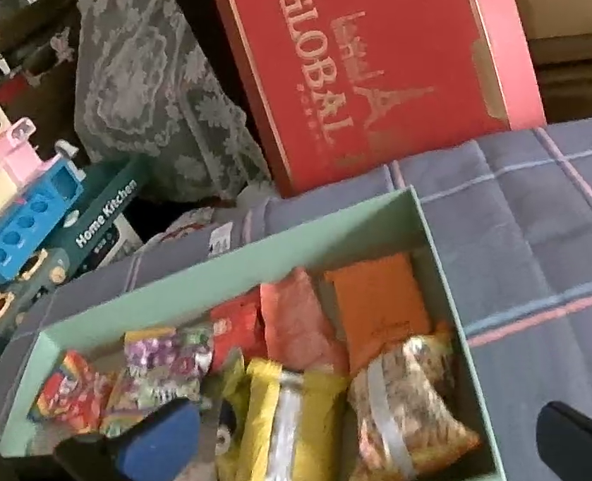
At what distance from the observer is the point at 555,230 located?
36.1 centimetres

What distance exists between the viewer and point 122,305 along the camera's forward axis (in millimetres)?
455

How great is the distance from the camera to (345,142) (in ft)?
2.02

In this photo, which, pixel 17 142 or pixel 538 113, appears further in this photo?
pixel 17 142

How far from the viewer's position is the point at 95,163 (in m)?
1.20

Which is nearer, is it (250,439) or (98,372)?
(250,439)

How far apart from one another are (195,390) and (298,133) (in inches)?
14.40

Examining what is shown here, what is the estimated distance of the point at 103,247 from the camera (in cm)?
101.3

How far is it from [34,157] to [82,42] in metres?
0.38

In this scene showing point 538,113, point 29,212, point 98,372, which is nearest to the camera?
point 98,372

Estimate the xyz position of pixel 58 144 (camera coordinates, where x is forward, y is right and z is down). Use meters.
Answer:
(1.071, -0.533, -0.218)

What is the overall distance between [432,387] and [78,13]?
1400mm

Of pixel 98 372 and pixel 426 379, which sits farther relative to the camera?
pixel 98 372

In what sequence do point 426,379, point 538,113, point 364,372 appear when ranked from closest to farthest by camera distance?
point 426,379 → point 364,372 → point 538,113

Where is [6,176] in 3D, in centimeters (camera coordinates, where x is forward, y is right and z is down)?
(96.4, -60.3, -13.9)

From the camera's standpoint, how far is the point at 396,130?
0.59 meters

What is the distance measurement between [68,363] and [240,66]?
1.352 ft

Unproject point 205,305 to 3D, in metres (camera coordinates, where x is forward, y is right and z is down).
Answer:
(0.450, -0.079, 0.055)

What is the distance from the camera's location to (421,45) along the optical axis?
0.54 meters

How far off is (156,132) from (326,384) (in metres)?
0.88

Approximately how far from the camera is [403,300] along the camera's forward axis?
1.133ft

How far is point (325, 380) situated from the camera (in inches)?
12.67

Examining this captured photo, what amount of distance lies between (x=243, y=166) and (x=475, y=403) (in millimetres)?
859
